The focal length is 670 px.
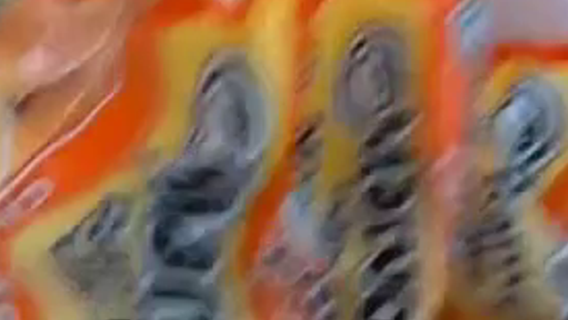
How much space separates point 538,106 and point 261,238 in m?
0.069

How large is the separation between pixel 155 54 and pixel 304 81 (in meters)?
0.029

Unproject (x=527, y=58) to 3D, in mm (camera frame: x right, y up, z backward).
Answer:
(51, 21, -153)

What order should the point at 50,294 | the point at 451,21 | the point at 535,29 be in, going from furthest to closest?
1. the point at 535,29
2. the point at 451,21
3. the point at 50,294

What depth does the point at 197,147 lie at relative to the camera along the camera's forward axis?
0.116 m

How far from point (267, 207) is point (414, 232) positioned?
2.9cm

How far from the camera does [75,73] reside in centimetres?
13.3

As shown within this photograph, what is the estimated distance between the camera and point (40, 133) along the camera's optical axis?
0.425 feet

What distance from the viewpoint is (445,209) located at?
12.8cm

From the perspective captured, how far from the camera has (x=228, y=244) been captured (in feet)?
0.366

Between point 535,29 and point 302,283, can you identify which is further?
point 535,29

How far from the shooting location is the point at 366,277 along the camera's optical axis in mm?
124

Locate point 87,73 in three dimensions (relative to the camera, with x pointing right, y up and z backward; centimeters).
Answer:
(-3.9, 1.7, -13.1)

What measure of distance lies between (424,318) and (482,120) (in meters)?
0.042

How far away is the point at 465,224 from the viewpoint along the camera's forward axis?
0.439ft

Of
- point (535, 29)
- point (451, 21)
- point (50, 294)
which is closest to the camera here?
point (50, 294)

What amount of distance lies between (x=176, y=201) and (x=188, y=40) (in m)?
0.031

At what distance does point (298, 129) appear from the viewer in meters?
0.128

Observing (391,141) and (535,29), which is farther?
(535,29)

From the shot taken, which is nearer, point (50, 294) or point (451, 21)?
point (50, 294)

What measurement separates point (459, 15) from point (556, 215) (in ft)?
0.146

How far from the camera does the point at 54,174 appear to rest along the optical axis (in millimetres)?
123

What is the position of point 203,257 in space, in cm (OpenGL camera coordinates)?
(-1.4, -1.6, -11.0)
